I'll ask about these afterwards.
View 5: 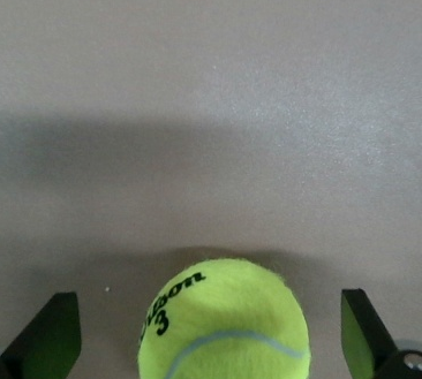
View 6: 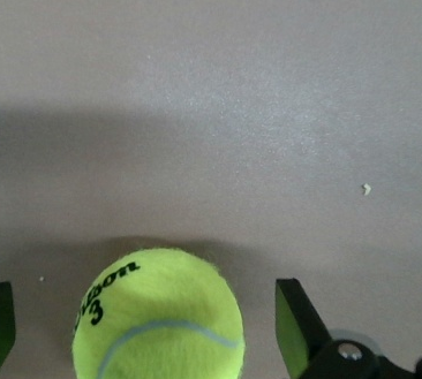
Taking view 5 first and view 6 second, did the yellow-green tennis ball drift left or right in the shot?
Left
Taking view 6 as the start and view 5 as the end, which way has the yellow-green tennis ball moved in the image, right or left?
Right
